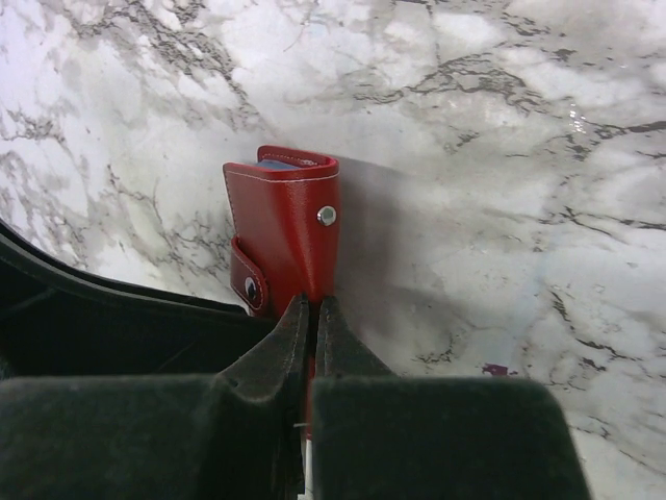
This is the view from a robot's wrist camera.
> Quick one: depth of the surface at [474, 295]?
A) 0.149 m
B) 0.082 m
A
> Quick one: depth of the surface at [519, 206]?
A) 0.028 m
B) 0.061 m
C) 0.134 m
C
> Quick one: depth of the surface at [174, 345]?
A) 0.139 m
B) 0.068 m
A
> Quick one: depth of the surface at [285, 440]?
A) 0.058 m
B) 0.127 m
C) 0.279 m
A
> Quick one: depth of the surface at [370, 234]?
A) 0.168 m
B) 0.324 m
A
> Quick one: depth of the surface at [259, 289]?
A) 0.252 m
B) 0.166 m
B
